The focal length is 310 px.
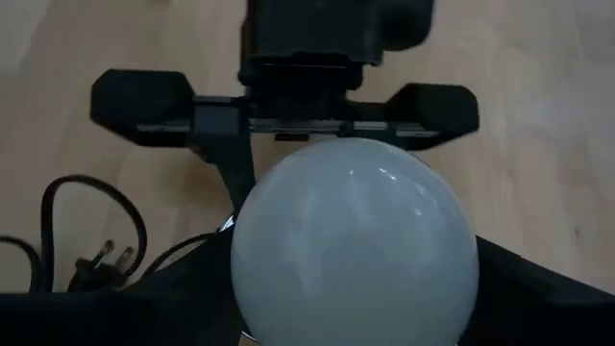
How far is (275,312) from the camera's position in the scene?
0.067 meters

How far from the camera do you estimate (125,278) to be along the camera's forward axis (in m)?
0.181

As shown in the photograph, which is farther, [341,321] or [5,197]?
[5,197]

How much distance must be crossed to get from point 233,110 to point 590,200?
0.300 m

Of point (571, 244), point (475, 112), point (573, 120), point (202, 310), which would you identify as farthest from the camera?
point (573, 120)

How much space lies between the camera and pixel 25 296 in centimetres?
3.6

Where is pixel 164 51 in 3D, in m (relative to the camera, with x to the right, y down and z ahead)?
(-0.111, -0.095, 0.240)

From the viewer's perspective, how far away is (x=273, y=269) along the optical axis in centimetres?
6.6

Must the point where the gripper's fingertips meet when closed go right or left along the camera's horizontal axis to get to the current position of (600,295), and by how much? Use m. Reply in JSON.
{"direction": "right", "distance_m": 0.044}

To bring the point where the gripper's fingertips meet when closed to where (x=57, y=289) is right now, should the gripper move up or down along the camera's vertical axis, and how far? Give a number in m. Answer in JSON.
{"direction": "down", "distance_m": 0.046}

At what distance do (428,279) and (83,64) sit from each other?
26.7 centimetres

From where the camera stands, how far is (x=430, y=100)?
0.534 ft

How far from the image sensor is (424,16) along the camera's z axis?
4.41 inches

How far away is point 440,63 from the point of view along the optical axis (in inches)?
11.21

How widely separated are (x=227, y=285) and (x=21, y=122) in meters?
0.221

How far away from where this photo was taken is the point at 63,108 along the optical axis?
0.694 ft

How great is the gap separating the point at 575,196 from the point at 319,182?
29.3 centimetres

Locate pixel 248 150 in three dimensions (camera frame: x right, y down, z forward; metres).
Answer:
(-0.029, -0.012, 0.150)

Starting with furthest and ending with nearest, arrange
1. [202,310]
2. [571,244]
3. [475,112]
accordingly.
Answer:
1. [571,244]
2. [475,112]
3. [202,310]

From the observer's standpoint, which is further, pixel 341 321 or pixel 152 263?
pixel 152 263

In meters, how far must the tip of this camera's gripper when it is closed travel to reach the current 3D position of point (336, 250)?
0.045

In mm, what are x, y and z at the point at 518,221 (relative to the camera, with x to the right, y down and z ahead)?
(164, 37, 241)

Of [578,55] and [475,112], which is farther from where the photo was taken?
[578,55]

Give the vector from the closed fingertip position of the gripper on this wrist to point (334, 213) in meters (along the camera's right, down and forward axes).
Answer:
(-0.005, -0.010, -0.044)

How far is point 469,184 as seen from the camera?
246mm

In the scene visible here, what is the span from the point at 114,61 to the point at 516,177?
32.9 centimetres

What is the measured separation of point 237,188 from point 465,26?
288 millimetres
